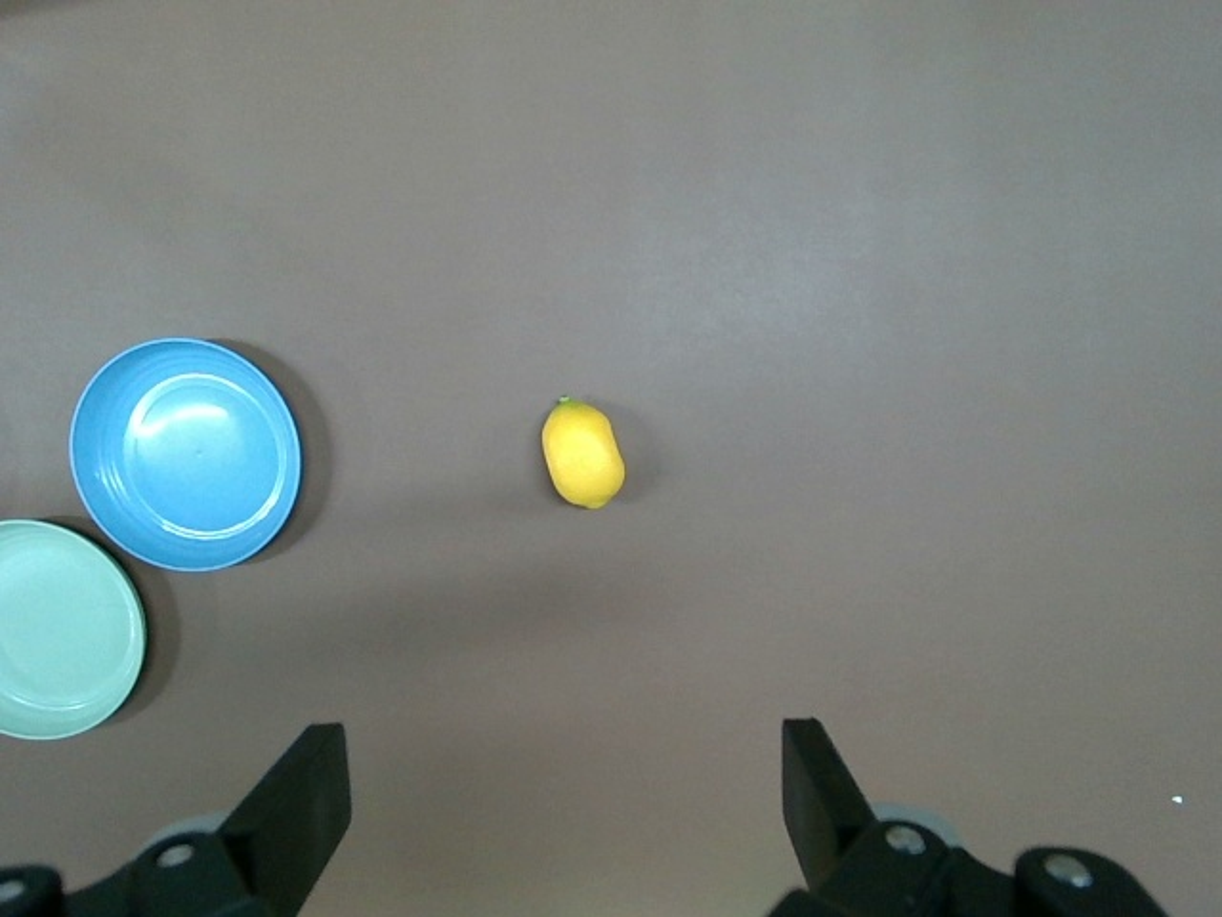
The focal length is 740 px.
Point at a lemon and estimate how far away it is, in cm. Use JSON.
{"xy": [583, 453], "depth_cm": 56.5}
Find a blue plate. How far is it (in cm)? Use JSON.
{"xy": [186, 453], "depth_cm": 62.9}
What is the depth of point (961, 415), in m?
0.609
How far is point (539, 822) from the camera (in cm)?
66.6
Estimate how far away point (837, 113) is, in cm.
58.6
